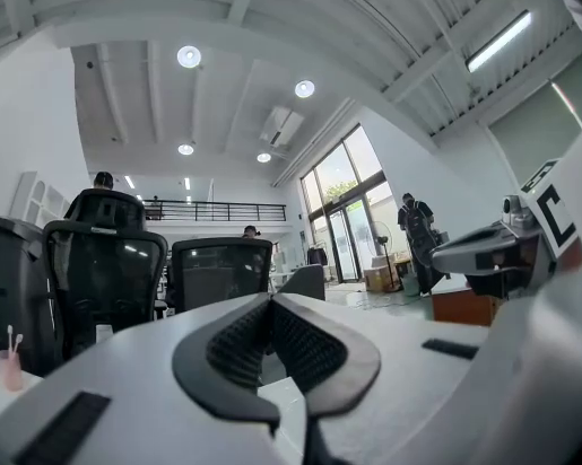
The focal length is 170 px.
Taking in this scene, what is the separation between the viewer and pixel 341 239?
18.022ft

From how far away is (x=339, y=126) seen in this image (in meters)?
4.798

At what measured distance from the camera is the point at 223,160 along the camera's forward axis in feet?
20.231

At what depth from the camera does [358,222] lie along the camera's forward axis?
4931 mm

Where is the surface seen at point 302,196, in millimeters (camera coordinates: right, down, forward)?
(477, -1452, 6843)

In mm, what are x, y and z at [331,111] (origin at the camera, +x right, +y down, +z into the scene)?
(1378, -3752, 4510)

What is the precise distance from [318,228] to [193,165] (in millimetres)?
5391

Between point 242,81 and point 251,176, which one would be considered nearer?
point 242,81

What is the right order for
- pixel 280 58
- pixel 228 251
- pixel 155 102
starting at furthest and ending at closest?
pixel 155 102 > pixel 280 58 > pixel 228 251

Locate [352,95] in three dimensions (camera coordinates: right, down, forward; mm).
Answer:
(679, -1394, 1401)

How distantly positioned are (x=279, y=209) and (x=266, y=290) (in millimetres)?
6963

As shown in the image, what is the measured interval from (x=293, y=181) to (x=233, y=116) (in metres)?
3.617

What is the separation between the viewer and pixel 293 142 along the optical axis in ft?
20.126

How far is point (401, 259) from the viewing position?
356.7cm

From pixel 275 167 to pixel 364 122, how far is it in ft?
14.858

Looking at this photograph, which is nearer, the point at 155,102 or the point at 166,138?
the point at 155,102

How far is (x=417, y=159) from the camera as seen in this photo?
9.994ft

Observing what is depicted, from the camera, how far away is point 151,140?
14.460 ft

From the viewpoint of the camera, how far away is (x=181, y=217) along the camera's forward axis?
5.405 meters

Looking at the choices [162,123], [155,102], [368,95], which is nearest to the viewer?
[368,95]

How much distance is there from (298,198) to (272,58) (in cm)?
602.2

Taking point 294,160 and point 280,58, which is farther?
point 294,160

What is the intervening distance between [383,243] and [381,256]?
46.1 centimetres
